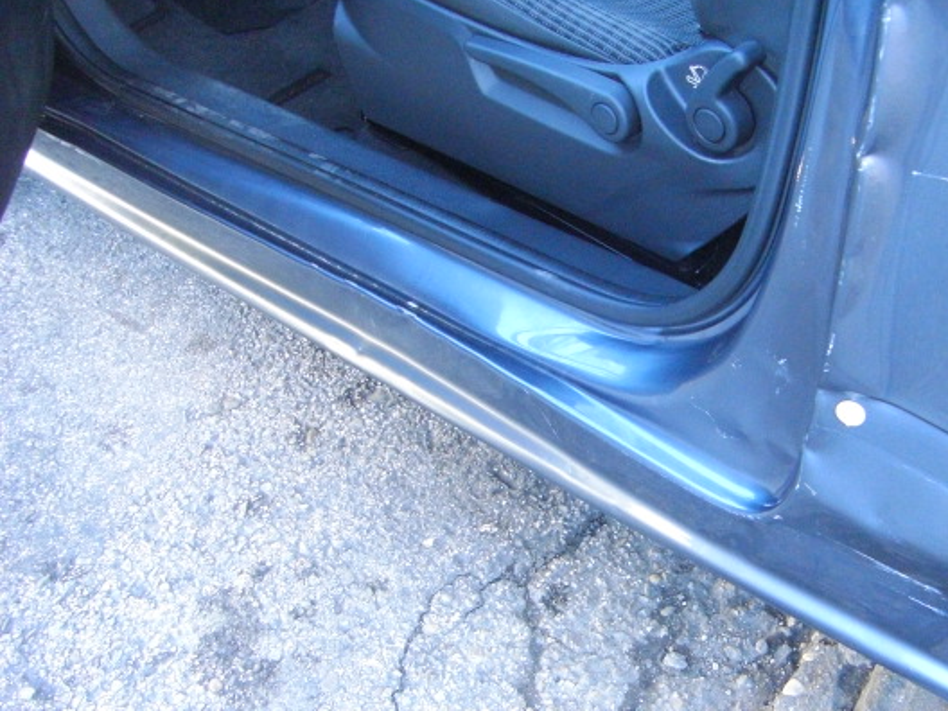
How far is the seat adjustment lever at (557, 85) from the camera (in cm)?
111.8
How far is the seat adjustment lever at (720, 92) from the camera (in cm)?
99.6
